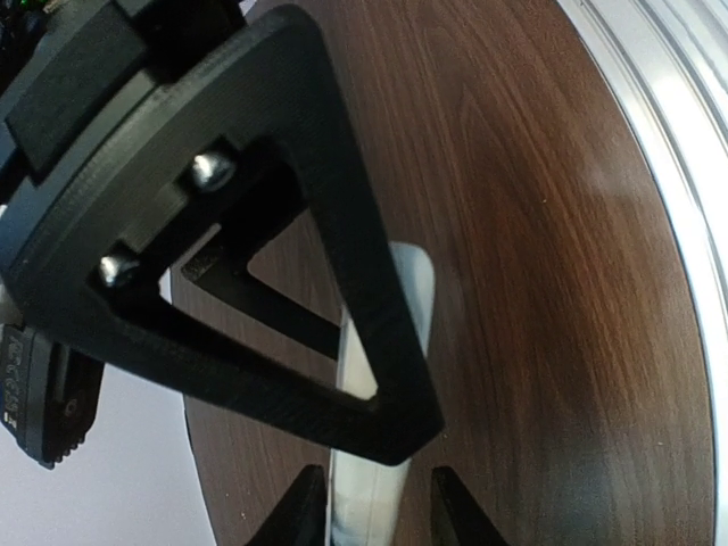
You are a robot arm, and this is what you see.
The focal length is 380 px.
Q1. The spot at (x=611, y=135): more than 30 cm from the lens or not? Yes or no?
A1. no

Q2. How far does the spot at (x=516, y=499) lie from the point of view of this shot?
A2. 19.6 cm

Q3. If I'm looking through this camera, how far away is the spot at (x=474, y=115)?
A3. 22.2 cm

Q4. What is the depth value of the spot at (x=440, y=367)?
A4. 24.0 cm

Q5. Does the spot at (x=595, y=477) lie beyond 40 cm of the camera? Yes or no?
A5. no

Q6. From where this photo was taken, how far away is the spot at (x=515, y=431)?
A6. 20.1 cm

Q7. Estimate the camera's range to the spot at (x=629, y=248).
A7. 16.1 cm

